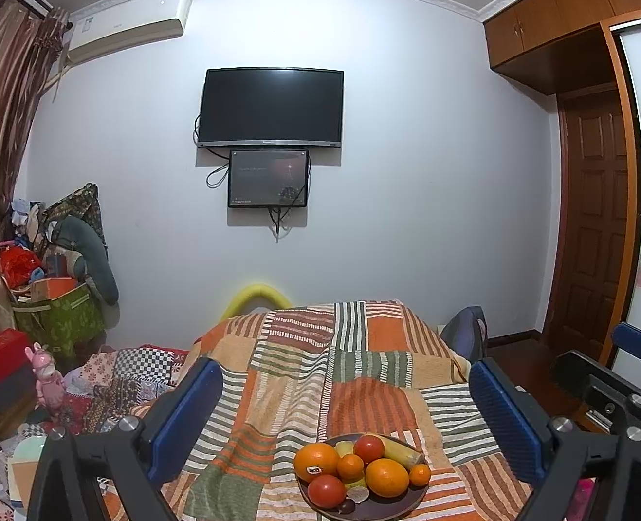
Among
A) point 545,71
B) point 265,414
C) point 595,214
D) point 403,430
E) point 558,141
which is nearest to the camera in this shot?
point 403,430

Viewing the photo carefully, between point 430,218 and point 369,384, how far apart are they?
1.26 m

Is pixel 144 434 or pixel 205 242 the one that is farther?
pixel 205 242

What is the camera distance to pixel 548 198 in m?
1.75

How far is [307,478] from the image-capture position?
328 millimetres

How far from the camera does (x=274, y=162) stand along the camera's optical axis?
1.38 metres

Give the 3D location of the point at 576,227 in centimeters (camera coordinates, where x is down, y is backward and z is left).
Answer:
(-26.4, -154.0, -179.7)

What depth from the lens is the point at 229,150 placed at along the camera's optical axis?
4.612ft

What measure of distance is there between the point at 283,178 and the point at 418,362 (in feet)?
3.45

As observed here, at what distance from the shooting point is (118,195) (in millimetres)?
1344

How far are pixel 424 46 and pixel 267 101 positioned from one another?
104.0cm

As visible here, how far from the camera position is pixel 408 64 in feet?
4.72

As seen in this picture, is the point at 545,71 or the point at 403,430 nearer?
the point at 403,430

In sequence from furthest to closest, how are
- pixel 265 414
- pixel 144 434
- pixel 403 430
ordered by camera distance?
pixel 265 414
pixel 403 430
pixel 144 434

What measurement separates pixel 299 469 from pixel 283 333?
0.45 meters

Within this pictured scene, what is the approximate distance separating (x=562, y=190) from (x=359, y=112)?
5.275 feet

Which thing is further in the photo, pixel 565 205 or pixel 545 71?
pixel 565 205

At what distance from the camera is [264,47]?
1318 mm

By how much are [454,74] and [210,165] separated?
1.55 meters

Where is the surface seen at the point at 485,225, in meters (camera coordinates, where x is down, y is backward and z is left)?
(-0.237, -1.697, -1.047)

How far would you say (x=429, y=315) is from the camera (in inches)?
68.87

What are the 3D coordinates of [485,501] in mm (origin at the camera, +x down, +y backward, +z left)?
(344, -273, -227)

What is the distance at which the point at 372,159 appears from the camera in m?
1.52
